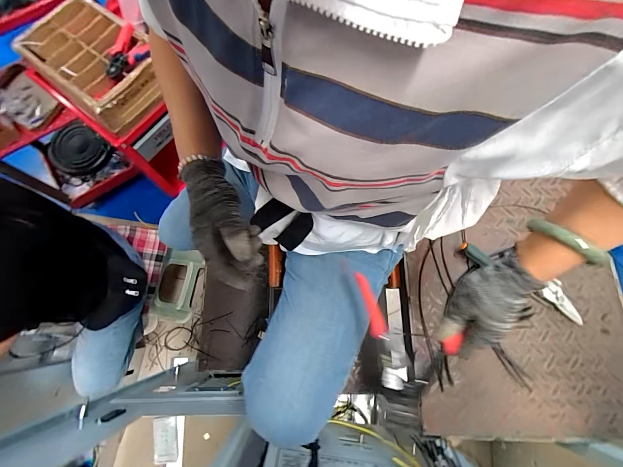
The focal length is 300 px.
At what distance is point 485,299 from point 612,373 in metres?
0.42

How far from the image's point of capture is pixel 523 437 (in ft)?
1.73

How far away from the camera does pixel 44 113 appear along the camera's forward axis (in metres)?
1.15

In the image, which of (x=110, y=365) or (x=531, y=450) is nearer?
(x=110, y=365)

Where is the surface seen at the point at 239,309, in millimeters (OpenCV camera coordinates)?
(-264, 275, 1076)

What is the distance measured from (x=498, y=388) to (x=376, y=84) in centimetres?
58.5

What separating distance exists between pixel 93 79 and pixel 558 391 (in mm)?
1223

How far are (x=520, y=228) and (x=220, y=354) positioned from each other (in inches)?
37.13

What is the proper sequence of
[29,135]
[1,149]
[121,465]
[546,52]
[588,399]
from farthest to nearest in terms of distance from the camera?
[121,465]
[29,135]
[1,149]
[588,399]
[546,52]

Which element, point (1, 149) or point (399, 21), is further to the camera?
point (1, 149)

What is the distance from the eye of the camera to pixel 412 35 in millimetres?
135

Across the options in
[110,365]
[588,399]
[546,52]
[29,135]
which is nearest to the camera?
[546,52]

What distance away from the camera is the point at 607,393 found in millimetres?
533

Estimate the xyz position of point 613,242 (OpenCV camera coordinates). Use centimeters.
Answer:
(26.7, 0.8, 27.7)

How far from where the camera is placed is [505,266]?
331 mm

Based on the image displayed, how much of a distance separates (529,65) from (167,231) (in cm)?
69.7

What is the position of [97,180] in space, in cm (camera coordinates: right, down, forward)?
(-115.5, -28.4, 155.7)

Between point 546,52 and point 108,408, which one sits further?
point 108,408

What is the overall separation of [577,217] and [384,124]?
0.24m

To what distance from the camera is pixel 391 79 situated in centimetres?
16.3

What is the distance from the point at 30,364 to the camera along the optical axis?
1.21 metres

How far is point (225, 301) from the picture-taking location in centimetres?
106.5

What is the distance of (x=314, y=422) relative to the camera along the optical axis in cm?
39.4
